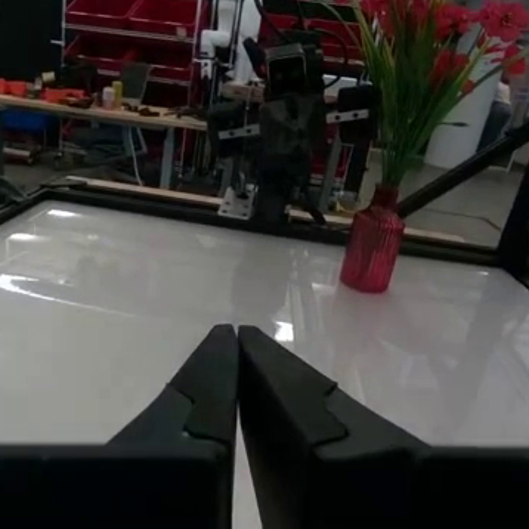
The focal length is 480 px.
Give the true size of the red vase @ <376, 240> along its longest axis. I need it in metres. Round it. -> 0.13 m
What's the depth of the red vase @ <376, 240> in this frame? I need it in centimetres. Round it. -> 57 cm
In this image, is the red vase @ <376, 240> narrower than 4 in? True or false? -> True
